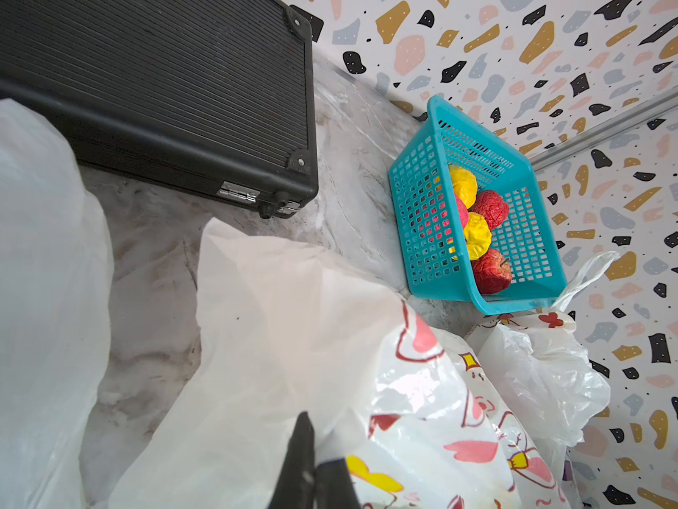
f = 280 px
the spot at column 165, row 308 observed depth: 20.9 centimetres
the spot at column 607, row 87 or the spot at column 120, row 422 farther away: the spot at column 607, row 87
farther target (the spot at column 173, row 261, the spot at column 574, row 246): the spot at column 574, row 246
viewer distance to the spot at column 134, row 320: 19.5 centimetres
